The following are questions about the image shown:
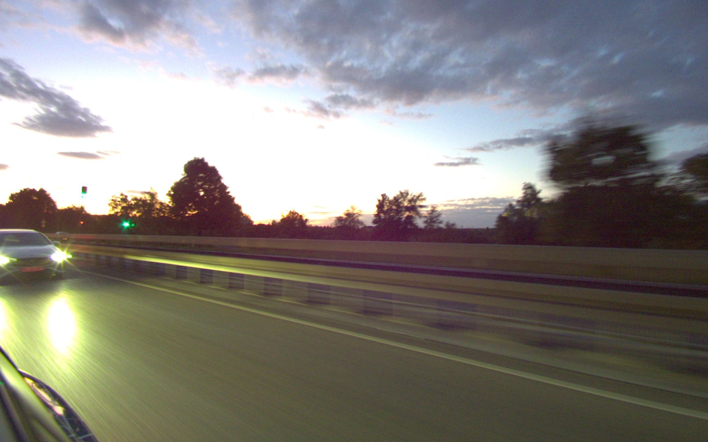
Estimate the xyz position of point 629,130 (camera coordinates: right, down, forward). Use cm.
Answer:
(1125, -361, 1529)

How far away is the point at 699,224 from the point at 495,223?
2534 inches

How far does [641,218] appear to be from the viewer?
1533cm

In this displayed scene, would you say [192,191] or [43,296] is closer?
[43,296]

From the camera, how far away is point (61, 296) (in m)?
7.98

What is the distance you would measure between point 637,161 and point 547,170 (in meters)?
4.95

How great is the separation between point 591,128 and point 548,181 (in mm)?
3081

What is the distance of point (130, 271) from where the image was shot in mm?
12494

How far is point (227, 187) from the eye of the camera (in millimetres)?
50309

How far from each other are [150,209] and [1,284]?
1767 inches

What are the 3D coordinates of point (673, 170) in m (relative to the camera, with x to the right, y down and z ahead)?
(13.31, -2.07, 15.62)

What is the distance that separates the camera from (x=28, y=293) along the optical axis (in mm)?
8363

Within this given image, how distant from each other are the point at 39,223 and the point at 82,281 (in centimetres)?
8724

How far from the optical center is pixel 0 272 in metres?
11.0

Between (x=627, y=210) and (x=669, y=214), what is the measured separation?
4.50 ft

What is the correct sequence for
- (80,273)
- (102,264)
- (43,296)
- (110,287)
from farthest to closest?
1. (102,264)
2. (80,273)
3. (110,287)
4. (43,296)

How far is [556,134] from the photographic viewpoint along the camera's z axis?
58.9 feet

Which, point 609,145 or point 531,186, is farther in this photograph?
point 531,186

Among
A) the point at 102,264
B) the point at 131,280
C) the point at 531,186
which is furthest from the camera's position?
the point at 531,186

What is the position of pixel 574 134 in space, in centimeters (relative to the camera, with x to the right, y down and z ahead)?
(973, -372, 1646)

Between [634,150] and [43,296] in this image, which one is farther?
[634,150]

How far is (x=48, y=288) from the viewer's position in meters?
8.99

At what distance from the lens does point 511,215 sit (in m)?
76.7
